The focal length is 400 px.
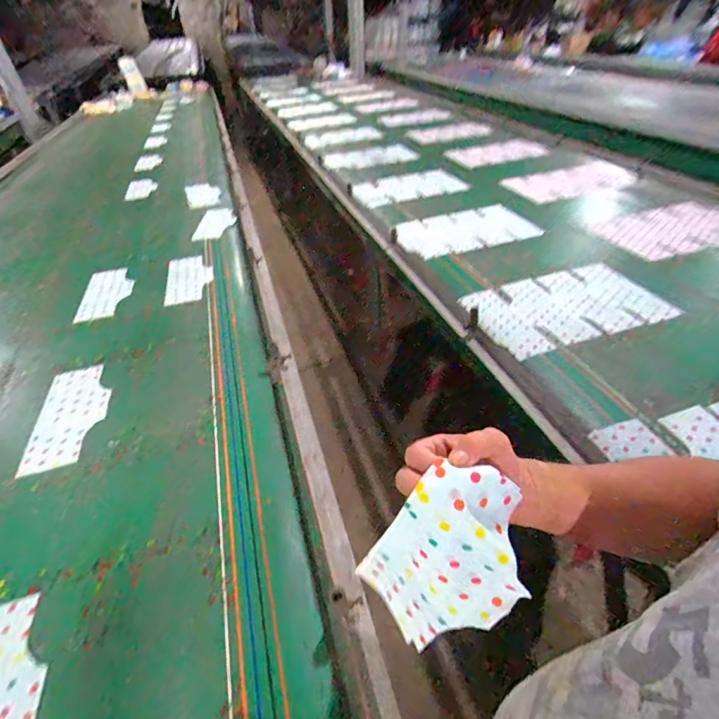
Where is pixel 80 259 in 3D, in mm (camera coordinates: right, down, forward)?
(-1046, -374, 1511)

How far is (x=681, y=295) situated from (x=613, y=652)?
4.423 ft

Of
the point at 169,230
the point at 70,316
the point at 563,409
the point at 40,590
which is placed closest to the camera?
the point at 40,590

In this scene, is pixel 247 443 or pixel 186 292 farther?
pixel 186 292

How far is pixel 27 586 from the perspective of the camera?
0.60 meters

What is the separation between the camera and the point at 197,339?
1.05 metres

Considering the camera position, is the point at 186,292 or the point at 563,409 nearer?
the point at 563,409

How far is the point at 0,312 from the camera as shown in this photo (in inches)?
47.93

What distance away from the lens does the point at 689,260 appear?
1252 millimetres

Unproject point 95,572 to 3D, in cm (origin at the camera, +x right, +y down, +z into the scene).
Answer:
(-39.7, 32.1, 60.7)

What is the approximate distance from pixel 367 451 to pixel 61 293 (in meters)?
1.11

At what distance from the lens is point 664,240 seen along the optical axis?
1282 millimetres

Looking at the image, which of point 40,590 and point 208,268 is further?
point 208,268

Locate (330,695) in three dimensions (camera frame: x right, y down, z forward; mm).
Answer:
(-35, 413, 495)

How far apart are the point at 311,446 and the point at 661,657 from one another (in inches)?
22.60

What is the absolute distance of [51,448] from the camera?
0.80m

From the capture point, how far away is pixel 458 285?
1279mm

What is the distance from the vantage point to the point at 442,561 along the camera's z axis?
0.39 m

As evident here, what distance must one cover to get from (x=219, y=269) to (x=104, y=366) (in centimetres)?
49.8

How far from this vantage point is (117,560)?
624mm

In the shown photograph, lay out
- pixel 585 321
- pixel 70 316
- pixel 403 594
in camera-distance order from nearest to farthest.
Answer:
pixel 403 594, pixel 585 321, pixel 70 316

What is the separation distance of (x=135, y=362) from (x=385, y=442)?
66.1 cm

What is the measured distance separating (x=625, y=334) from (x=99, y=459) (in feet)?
3.93
